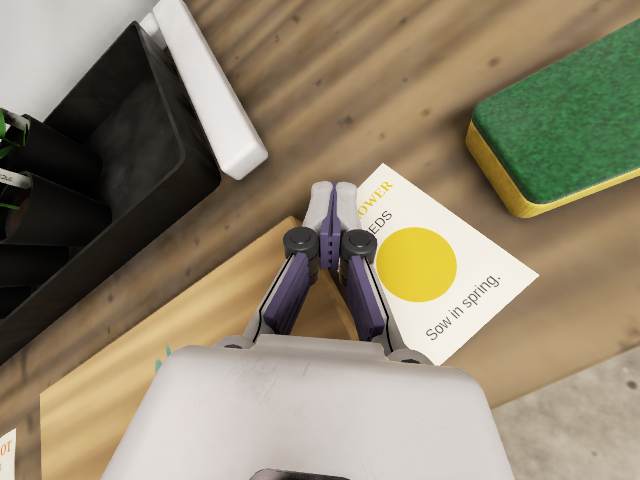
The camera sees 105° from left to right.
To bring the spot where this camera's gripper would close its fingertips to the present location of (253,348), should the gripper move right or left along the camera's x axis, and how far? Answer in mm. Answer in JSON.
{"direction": "left", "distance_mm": 23}

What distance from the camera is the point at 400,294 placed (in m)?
0.159

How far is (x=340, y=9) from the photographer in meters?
0.231

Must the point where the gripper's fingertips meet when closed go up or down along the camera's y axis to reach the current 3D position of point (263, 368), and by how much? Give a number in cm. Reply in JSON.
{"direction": "down", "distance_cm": 4.1}

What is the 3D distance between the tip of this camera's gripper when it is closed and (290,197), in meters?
0.082

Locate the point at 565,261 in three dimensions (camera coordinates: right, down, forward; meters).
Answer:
(0.131, 0.011, 0.132)

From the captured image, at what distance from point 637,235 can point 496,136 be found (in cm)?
8.5

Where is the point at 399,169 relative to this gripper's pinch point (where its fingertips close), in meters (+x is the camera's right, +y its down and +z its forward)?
(0.050, -0.036, 0.042)

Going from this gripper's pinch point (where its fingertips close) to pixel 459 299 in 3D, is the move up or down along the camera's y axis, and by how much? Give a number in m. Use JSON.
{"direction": "down", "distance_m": 0.049}

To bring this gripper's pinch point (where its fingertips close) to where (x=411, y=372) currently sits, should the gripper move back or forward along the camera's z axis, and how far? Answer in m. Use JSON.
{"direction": "back", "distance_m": 0.083}

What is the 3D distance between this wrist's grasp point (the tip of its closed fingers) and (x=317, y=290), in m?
0.054

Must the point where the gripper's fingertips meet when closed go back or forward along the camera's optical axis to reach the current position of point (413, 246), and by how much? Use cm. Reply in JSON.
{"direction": "forward", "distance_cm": 2.7}

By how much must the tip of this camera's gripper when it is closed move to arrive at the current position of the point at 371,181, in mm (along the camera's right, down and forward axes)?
(31, -29, 47)

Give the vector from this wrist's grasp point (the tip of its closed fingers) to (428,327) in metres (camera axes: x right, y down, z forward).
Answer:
(0.058, 0.067, 0.013)

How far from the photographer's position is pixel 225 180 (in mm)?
241

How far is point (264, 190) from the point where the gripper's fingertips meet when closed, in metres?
0.106

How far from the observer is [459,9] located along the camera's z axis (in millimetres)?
186

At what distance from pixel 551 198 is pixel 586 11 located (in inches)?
5.56

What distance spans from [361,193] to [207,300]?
14.4 centimetres

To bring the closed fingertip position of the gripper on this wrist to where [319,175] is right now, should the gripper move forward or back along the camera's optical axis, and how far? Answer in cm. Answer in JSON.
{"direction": "forward", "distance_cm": 6.6}
